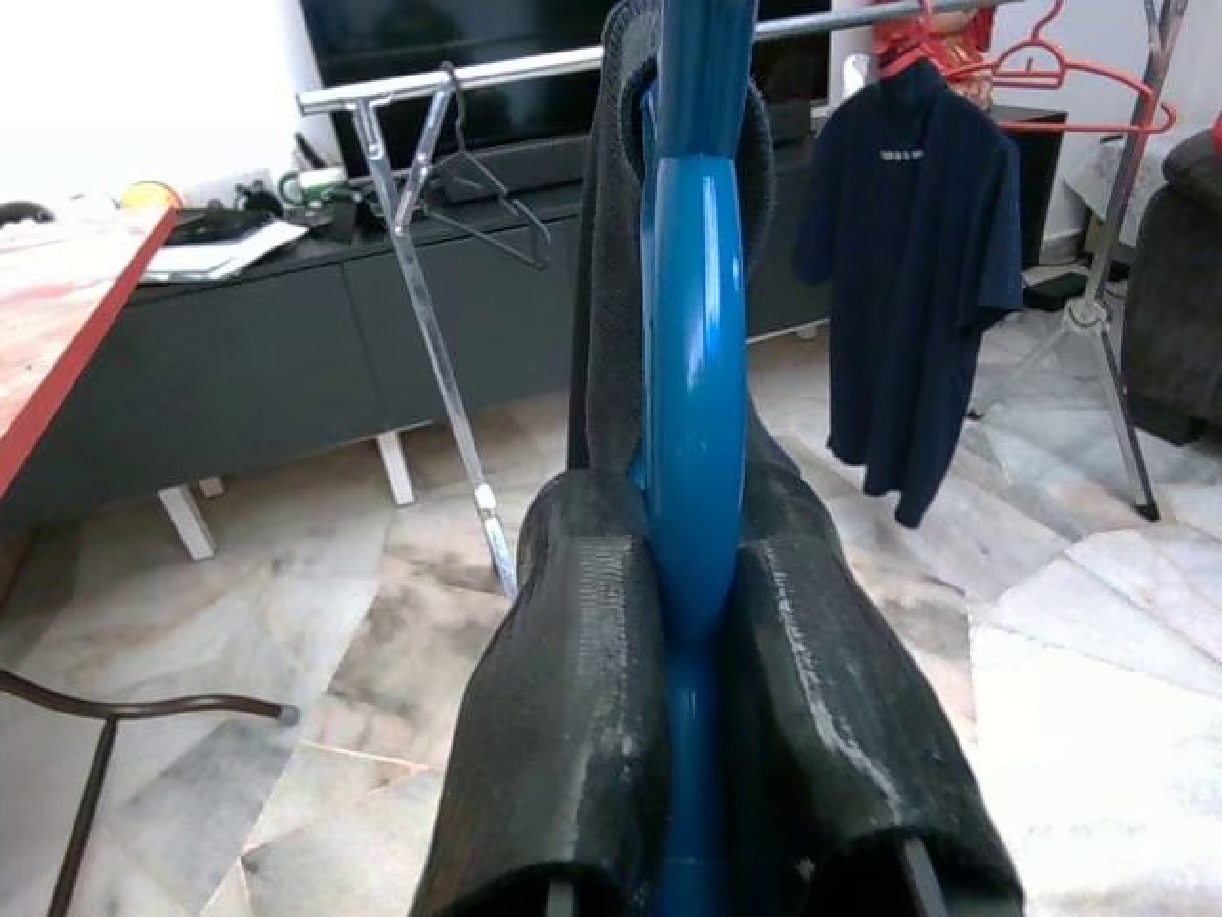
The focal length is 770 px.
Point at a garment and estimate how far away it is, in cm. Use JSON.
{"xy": [909, 228], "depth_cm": 101.9}
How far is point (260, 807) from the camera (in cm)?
97.2
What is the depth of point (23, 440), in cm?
44.3
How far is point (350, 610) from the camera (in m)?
1.28
